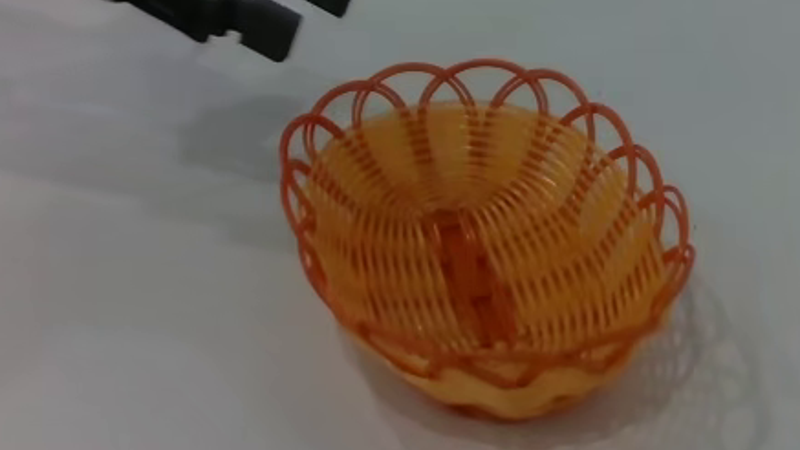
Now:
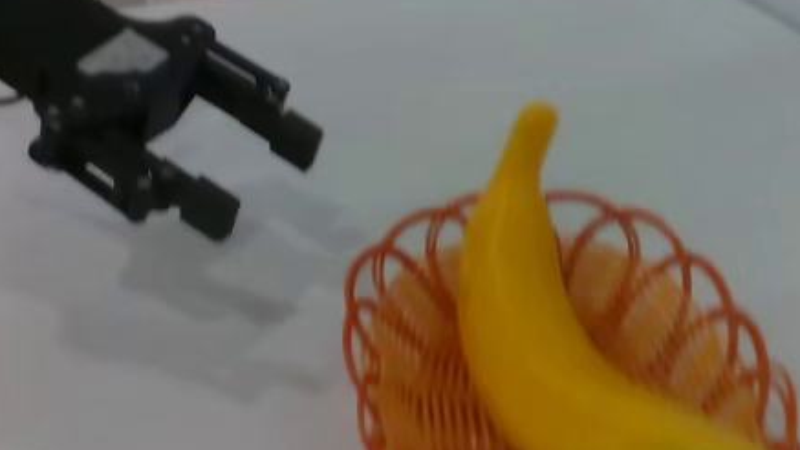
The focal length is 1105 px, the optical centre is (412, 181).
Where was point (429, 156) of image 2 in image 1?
[351, 52]
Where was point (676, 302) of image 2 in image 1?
[582, 148]
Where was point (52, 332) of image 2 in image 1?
out of view
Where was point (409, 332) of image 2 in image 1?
[340, 192]
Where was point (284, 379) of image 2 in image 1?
[225, 247]
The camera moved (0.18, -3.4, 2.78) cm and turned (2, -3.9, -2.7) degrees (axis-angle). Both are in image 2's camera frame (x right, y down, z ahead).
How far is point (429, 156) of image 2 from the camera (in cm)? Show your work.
Match in image 1: (351, 52)
Lens distortion: small
Corrected for the turn = (351, 52) rotated by (-2, 3.9, 2.7) degrees = (432, 90)
Disparity in y = 90 - 156 = -66 px
Pixels from centre = 90 - 181 = -91 px
Depth = (focal length × move down - pixels from centre × move ahead) / disparity = (1105 × (-3.4) - (-91) × 2.78) / (-66) = (-3757 - (-252.98)) / (-66) = -3504.02 / (-66) = 53.1 cm
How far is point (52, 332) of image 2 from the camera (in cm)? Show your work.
Match in image 1: out of view, so can't triangulate
Depth ≈ 43.3 cm
